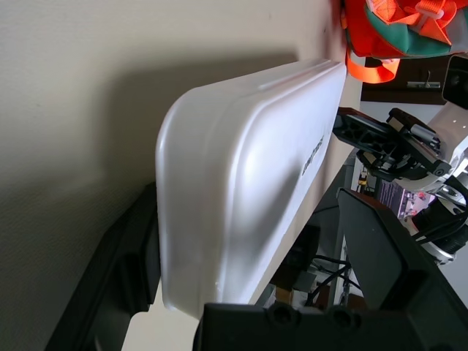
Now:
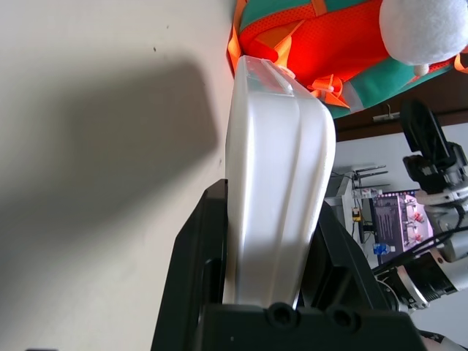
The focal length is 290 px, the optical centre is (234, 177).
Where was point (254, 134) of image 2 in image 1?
moved
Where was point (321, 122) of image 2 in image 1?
moved
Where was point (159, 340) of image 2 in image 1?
on the gripper
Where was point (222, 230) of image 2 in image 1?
on the gripper
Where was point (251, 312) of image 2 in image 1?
on the gripper
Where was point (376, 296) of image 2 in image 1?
on the gripper
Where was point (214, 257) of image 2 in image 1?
on the gripper
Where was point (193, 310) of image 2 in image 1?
on the gripper
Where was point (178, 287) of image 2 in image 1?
on the gripper
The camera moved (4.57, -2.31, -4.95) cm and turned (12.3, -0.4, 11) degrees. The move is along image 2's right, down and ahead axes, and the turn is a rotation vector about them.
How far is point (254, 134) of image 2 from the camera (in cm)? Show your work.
In image 1: it moved, so can't triangulate
Depth ≈ 7.5 cm
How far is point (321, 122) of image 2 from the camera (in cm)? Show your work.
In image 1: it moved, so can't triangulate
Depth ≈ 7.6 cm
